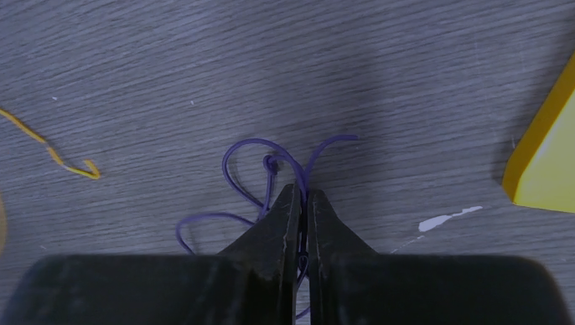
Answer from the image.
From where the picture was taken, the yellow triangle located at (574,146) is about 10.4 centimetres away.
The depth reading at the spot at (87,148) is 17.7 centimetres.
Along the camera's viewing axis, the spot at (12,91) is 17.8 centimetres out.
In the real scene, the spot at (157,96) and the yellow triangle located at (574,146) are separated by 15.3 centimetres, point to point.
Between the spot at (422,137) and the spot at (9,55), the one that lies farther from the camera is the spot at (9,55).
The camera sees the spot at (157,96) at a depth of 15.7 centimetres.
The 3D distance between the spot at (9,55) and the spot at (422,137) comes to 18.5 centimetres.
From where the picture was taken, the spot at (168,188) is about 17.2 centimetres away.
